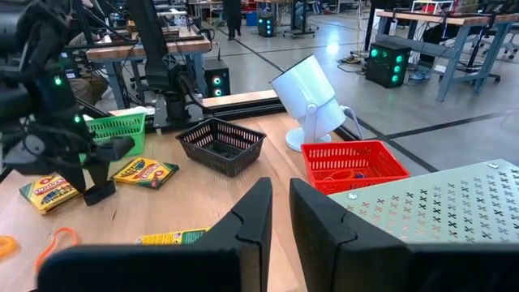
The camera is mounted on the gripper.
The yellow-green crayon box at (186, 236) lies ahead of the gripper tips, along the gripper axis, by 20cm.
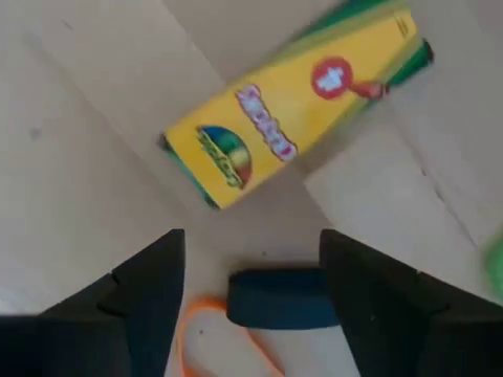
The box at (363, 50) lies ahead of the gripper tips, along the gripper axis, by 3cm.
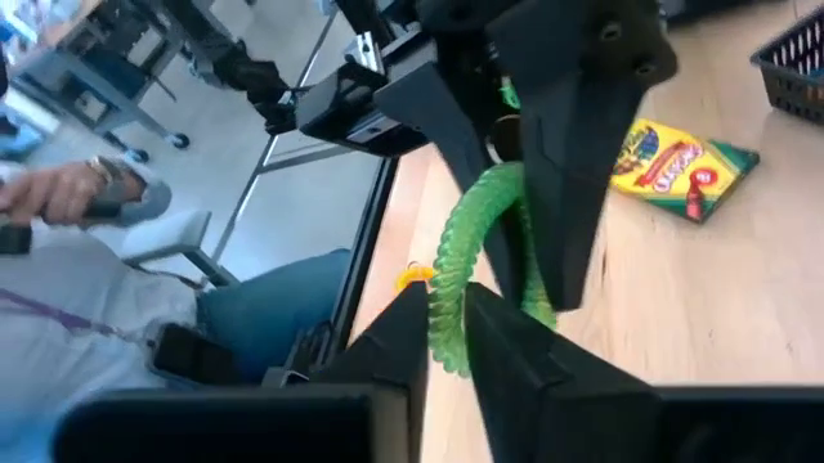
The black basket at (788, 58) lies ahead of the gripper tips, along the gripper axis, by 24cm.
